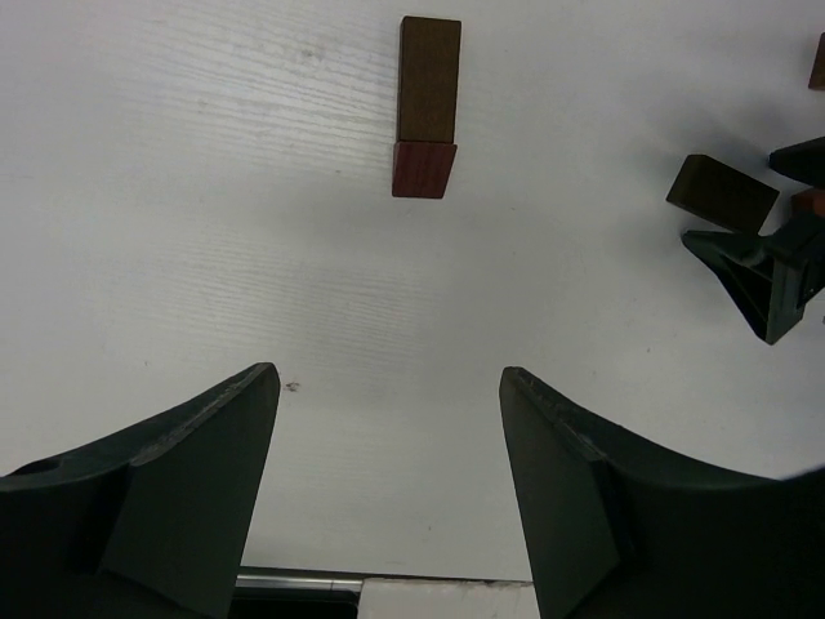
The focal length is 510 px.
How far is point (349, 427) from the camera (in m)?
0.321
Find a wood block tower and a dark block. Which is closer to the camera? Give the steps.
Wood block tower: pixel (426, 110), depth: about 25.0 cm
Dark block: pixel (722, 195), depth: about 29.4 cm
Compare the depths: 25.0 < 29.4
Closer to the camera: wood block tower
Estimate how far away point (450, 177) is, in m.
0.284
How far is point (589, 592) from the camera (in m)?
0.078
